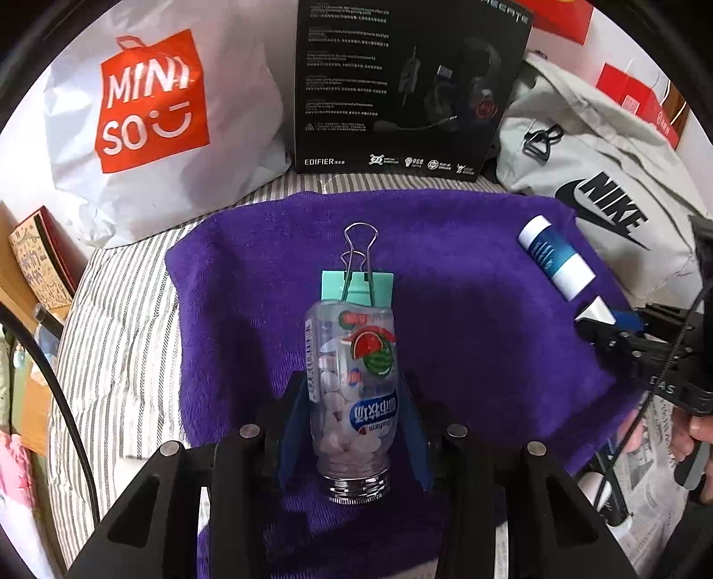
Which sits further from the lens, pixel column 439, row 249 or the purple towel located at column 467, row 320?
pixel column 439, row 249
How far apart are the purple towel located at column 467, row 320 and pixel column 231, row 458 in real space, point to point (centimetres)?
15.5 centimetres
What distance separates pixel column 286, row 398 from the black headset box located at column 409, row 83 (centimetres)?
25.4 centimetres
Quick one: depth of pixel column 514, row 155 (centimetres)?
23.6 centimetres
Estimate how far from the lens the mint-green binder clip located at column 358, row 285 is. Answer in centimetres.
15.4 centimetres
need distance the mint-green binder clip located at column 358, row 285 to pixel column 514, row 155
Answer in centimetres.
25.8 centimetres
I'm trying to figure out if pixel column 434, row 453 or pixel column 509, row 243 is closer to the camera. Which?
pixel column 434, row 453
